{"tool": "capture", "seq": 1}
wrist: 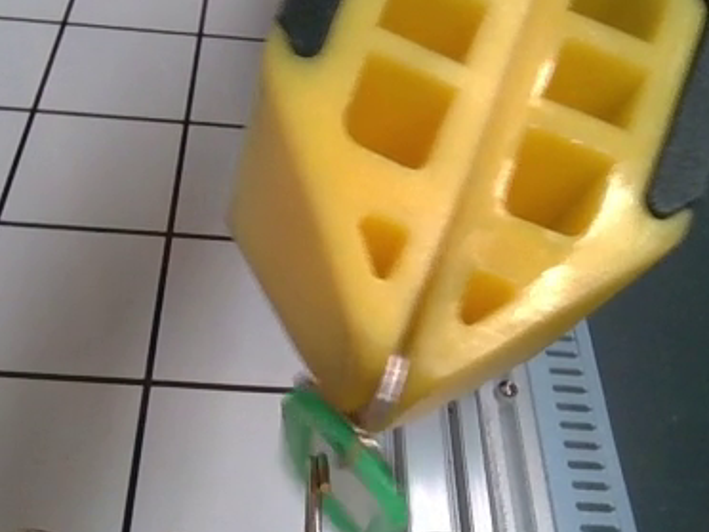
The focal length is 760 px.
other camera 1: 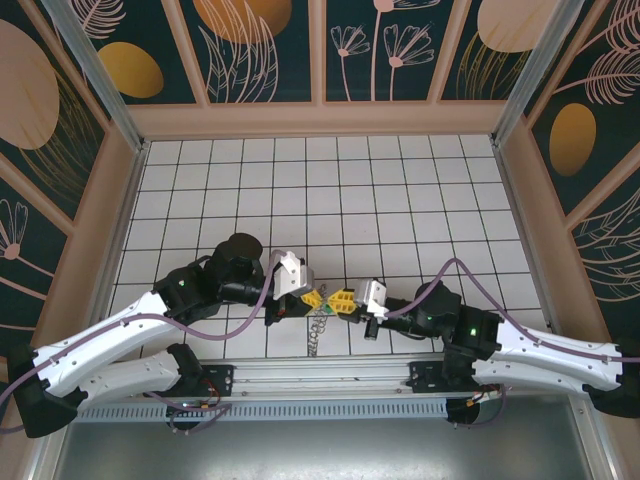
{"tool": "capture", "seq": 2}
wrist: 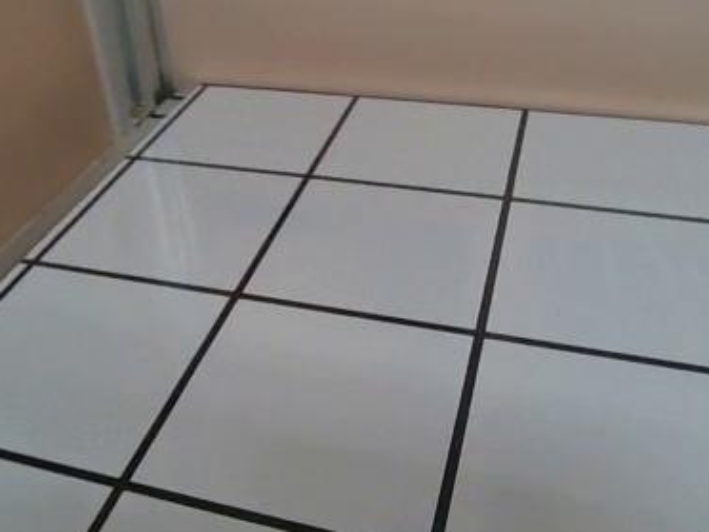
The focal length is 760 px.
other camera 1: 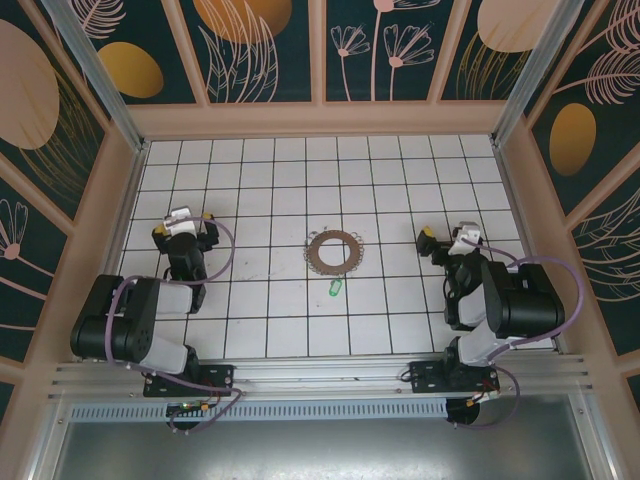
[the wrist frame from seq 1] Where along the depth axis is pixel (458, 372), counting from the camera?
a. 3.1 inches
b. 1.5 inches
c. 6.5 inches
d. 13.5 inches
a
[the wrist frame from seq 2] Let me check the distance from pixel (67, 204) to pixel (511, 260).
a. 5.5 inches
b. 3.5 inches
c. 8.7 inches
c
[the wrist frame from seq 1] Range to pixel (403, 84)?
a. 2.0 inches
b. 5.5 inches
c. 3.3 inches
c
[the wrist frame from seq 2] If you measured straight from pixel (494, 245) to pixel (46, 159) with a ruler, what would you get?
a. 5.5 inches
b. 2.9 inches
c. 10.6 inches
c
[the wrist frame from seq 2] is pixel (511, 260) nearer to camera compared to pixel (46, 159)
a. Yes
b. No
a
